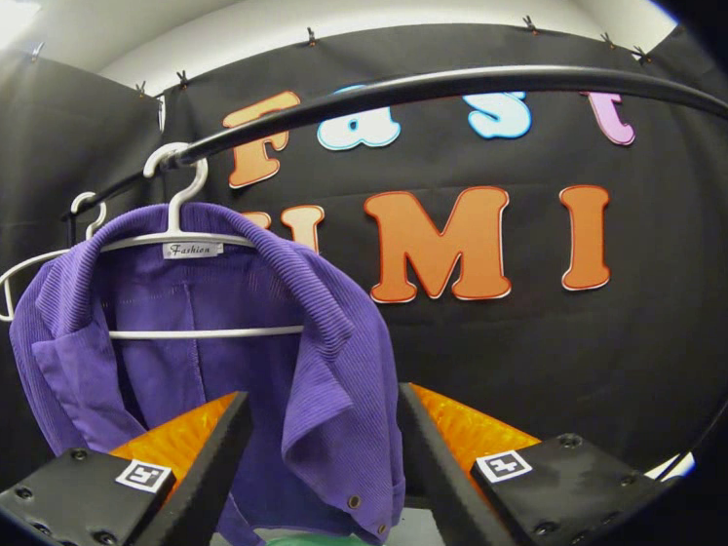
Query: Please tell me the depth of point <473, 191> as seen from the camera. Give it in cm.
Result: 79.9cm.
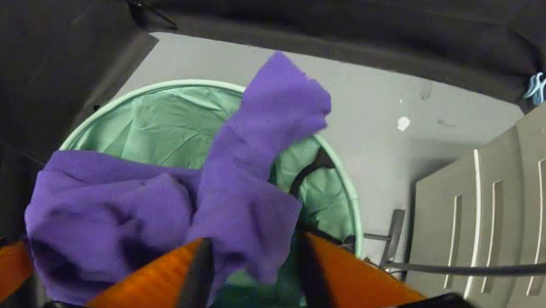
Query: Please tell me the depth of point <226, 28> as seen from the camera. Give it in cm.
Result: 97.6cm.
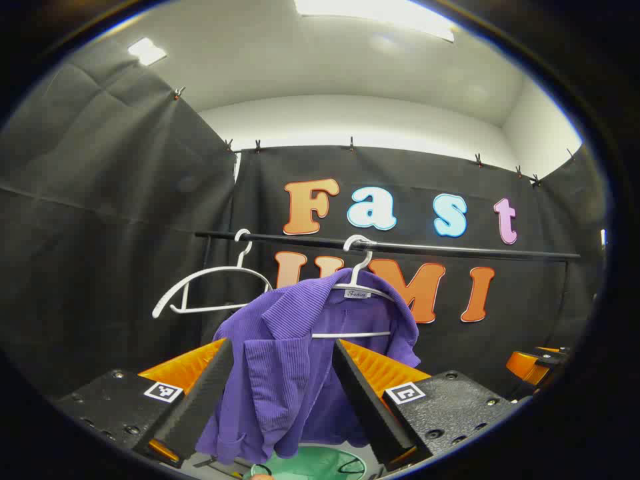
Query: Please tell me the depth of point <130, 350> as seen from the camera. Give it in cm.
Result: 35.9cm.
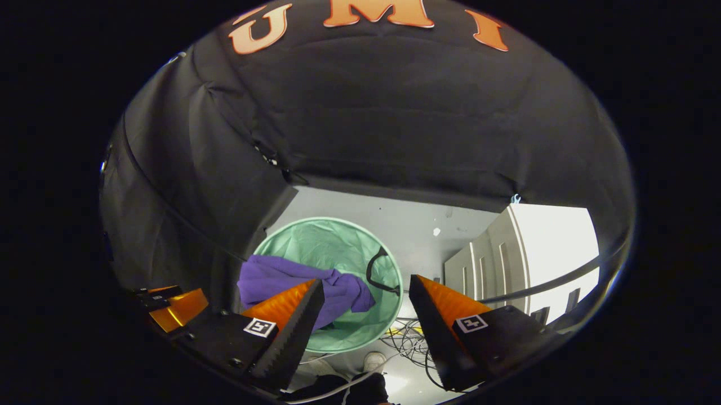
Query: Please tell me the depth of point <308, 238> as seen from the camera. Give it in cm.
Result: 58.4cm.
